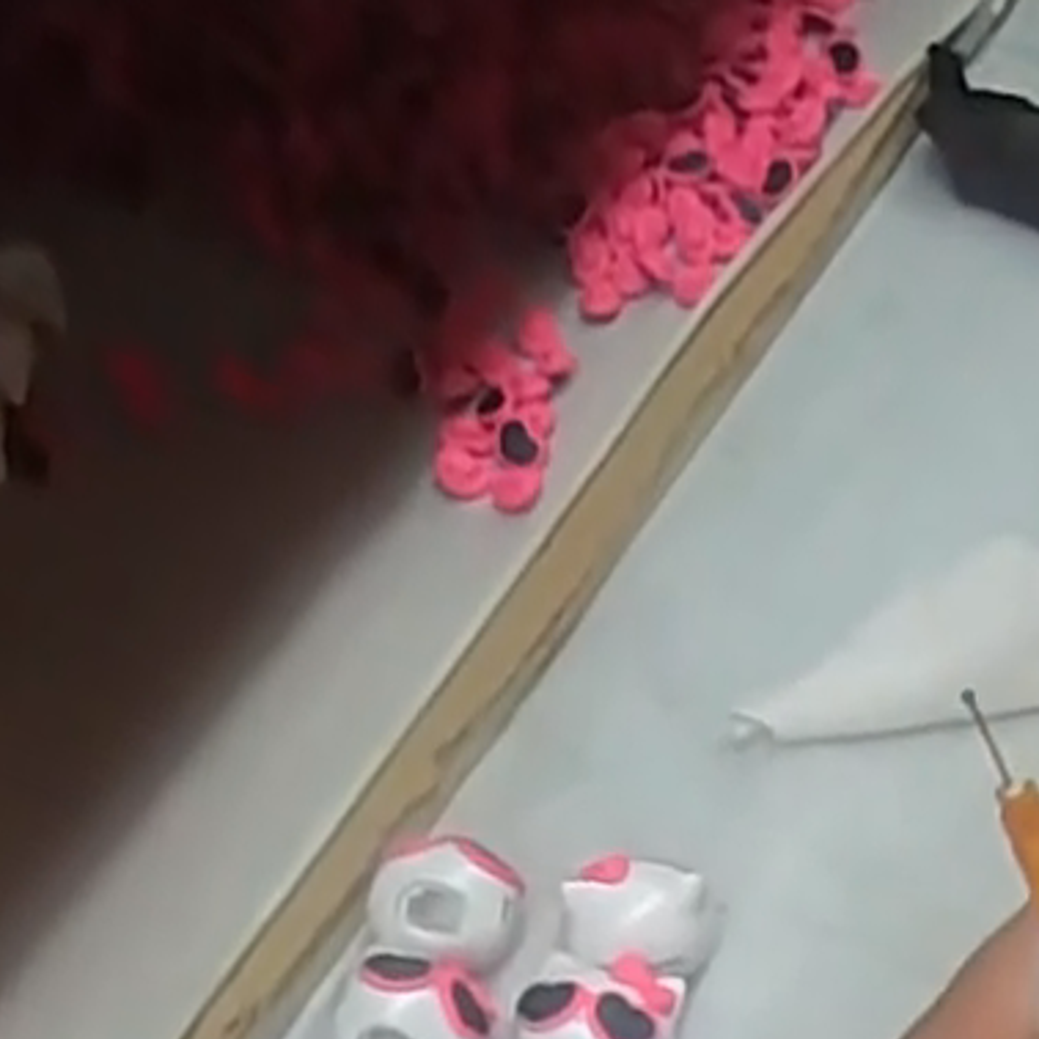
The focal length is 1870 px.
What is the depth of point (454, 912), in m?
0.31
